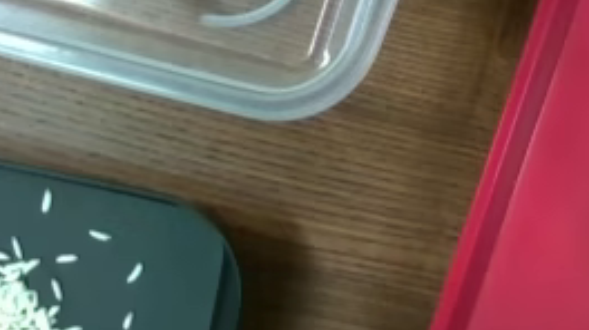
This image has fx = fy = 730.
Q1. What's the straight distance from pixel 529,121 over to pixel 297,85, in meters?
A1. It's about 0.075 m.

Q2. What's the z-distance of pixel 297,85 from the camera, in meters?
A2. About 0.230 m from the camera.

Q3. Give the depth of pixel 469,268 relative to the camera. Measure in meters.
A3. Maybe 0.231 m.

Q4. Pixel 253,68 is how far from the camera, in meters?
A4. It's roughly 0.230 m from the lens.

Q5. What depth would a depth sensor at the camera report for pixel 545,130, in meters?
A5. Around 0.226 m.

